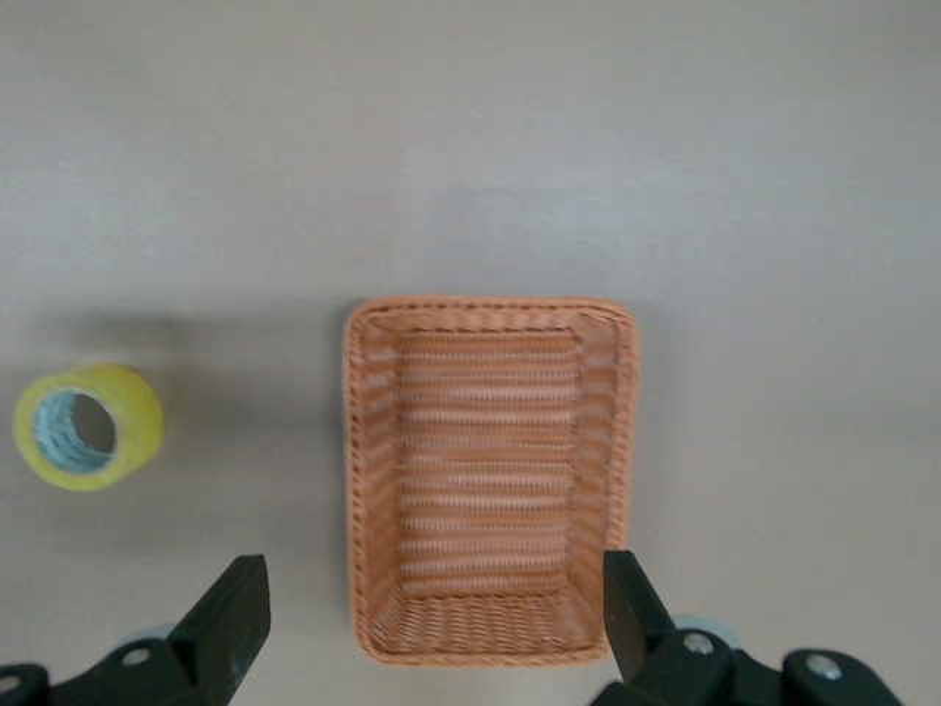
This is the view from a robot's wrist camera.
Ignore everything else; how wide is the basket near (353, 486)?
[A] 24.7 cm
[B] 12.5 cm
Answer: A
